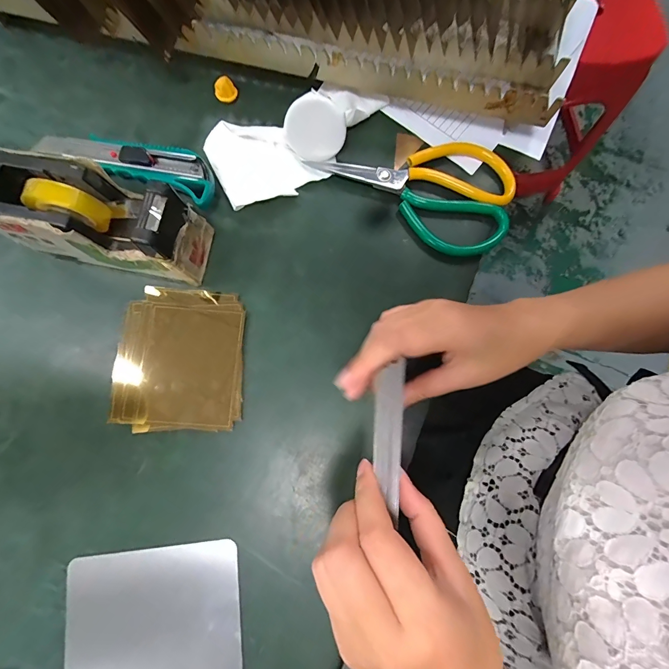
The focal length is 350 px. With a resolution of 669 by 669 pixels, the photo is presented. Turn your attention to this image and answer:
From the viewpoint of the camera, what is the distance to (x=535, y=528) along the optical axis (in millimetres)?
328

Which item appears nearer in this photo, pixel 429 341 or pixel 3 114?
pixel 429 341

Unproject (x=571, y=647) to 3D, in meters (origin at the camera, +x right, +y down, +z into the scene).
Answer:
(0.142, 0.187, 0.208)

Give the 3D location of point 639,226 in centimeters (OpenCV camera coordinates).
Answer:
(93.0, -32.8, 105.7)

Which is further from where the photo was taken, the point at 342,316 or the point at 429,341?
the point at 342,316

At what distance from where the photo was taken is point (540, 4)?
0.298 metres

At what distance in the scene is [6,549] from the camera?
0.260 metres

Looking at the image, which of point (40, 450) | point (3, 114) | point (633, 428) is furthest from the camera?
point (3, 114)

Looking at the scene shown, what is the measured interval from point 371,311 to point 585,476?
0.194m

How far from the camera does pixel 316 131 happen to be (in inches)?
12.09

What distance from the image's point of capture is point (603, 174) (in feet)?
3.395

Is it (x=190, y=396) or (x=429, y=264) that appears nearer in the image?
(x=190, y=396)

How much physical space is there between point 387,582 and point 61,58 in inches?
20.48

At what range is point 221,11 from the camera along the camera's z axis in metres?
0.319

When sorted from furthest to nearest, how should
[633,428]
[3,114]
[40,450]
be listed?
1. [3,114]
2. [40,450]
3. [633,428]

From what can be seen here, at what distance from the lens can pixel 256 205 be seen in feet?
1.027

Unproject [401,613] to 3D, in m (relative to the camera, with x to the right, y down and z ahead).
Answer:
(0.030, 0.126, 0.157)

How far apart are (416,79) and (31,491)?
0.459m

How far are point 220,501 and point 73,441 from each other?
0.419 ft

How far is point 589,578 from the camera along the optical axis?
211 mm

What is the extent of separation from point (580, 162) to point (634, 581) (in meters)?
1.129

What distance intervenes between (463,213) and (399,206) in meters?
0.060

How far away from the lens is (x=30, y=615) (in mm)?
251
